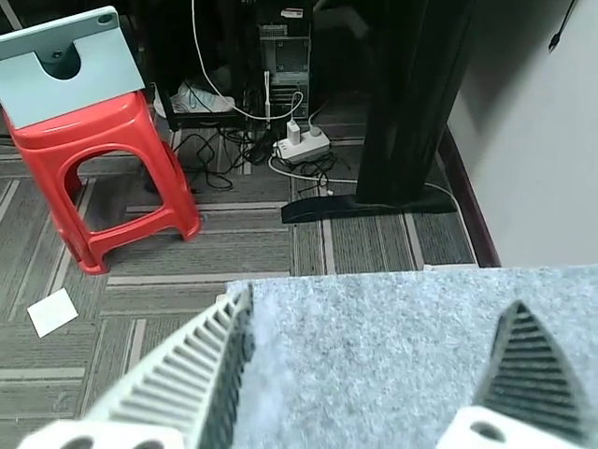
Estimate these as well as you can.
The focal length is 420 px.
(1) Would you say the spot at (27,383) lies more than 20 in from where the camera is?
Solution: Yes
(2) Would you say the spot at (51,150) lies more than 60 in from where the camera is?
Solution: No
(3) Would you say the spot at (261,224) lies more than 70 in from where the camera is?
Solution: No
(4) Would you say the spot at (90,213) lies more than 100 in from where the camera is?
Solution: No
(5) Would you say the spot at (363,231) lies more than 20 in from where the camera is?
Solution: Yes
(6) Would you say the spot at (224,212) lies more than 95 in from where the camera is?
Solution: No
